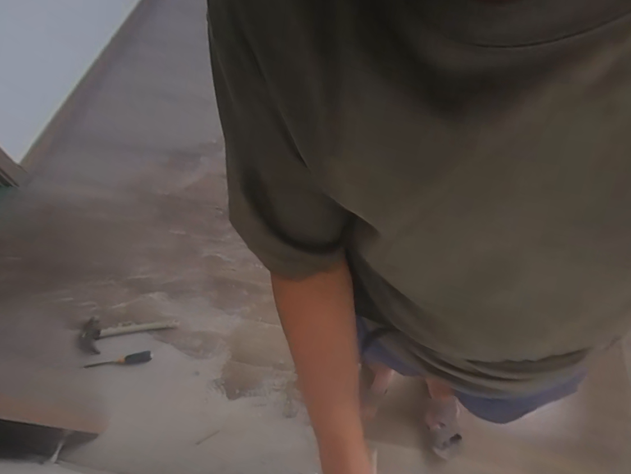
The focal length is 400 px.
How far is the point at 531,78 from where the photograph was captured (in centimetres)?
17.7

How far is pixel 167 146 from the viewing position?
1.653 metres

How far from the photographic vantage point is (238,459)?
1.140m

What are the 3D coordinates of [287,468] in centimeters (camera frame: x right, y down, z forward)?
(-8.0, 66.1, 113.8)

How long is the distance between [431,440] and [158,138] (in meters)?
1.471

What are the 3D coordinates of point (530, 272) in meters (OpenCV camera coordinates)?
(0.150, 0.025, 0.278)

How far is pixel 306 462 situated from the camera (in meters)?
1.156

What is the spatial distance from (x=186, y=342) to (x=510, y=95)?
130.2 centimetres

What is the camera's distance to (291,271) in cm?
37.9

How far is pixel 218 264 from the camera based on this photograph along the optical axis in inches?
57.76

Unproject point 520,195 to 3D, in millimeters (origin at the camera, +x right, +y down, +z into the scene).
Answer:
(119, -24, 230)

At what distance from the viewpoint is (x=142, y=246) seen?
1464 millimetres

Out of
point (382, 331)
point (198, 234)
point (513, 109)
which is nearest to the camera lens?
point (513, 109)

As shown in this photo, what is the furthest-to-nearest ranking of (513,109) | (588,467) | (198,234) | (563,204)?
(198,234) → (588,467) → (563,204) → (513,109)

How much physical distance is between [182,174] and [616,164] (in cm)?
167.9

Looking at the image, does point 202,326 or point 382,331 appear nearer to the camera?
point 382,331

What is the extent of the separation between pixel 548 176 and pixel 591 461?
4.275 feet

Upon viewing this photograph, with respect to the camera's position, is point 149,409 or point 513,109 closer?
point 513,109

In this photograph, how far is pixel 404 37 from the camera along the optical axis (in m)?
0.192

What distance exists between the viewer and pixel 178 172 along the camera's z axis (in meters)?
1.692

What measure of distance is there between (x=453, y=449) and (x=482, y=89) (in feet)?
3.985

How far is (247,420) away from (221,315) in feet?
1.149

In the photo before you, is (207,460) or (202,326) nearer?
(207,460)
